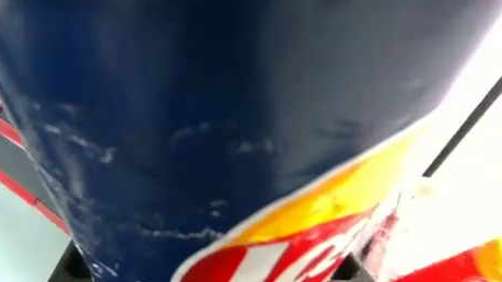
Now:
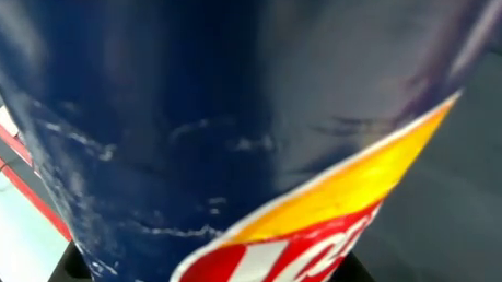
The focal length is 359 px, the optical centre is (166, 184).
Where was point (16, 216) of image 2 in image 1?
out of view
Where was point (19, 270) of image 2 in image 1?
out of view
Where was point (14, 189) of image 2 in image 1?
out of view
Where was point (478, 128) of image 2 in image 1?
out of view
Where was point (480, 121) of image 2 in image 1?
out of view
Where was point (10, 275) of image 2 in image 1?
out of view
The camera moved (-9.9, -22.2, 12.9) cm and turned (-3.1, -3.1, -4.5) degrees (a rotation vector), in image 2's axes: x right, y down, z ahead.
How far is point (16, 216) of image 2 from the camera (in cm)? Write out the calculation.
Same point in image 1: out of view, so can't triangulate
Depth ≈ 136.1 cm
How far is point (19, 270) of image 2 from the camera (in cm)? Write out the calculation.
Same point in image 1: out of view, so can't triangulate
Depth ≈ 126.5 cm
